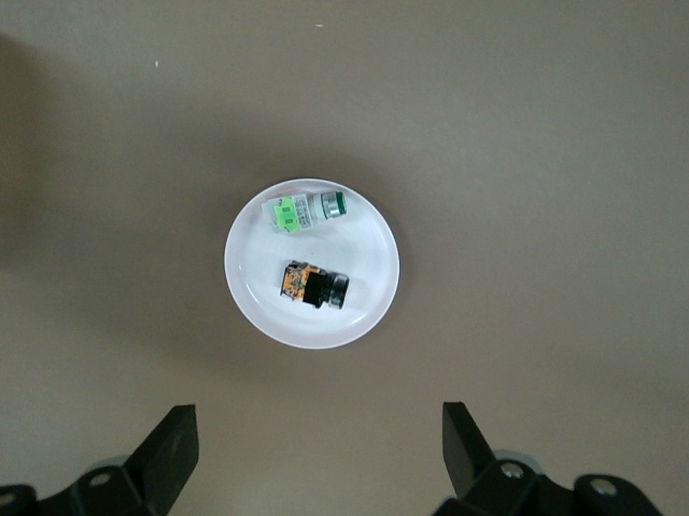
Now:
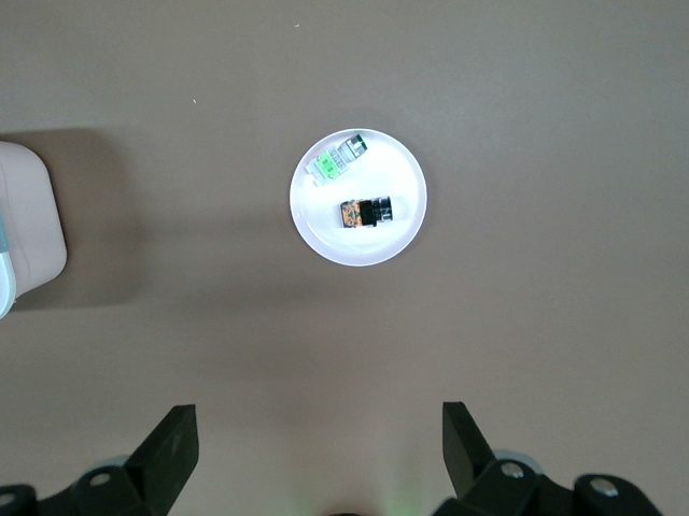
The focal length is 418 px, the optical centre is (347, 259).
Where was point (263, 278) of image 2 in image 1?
[167, 306]
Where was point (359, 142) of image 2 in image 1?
[336, 202]
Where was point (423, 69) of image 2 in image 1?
[450, 145]
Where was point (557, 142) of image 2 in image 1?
[568, 295]
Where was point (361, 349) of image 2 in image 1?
[251, 427]
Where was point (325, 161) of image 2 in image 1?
[286, 209]
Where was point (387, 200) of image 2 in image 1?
[344, 282]
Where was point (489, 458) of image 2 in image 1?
on the gripper
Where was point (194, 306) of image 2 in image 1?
[74, 304]
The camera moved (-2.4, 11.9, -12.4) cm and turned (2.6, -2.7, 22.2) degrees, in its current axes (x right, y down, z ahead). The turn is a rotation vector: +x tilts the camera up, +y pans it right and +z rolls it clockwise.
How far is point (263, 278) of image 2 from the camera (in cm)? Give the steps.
Same point in image 1: (167, 306)
Lens distortion: small
Without the rotation = (167, 306) rotated by (-2.6, 2.7, -22.2) degrees = (222, 384)
Parallax in y = 384 - 278 = 106 px
Pixels from centre = 384 - 259 = 125 px
Depth = (focal length * move down - pixels from centre * move ahead) / parallax = (418 * 11.9 - 125 * (-12.4)) / 106 = (4974.2 - (-1550)) / 106 = 6524.2 / 106 = 61.5 cm
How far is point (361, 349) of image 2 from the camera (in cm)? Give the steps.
Same point in image 1: (251, 427)
Lens distortion: small
Without the rotation = (251, 427) rotated by (-2.6, 2.7, -22.2) degrees = (344, 469)
Parallax in y = 469 - 349 = 120 px
Pixels from centre = 469 - 259 = 210 px
Depth = (focal length * move down - pixels from centre * move ahead) / parallax = (418 * 11.9 - 210 * (-12.4)) / 120 = (4974.2 - (-2604)) / 120 = 7578.2 / 120 = 63.2 cm
